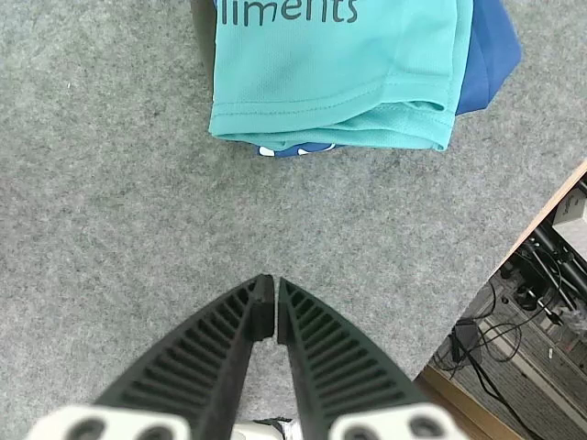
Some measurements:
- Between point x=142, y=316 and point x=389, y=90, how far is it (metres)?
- 0.201 m
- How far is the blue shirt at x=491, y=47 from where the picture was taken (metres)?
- 0.217 m
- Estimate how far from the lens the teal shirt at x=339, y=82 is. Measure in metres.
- 0.219 m
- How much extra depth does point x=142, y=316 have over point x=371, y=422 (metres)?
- 0.192 m
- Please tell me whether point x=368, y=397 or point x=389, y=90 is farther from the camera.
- point x=389, y=90
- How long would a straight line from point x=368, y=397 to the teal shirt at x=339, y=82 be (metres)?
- 0.173 m
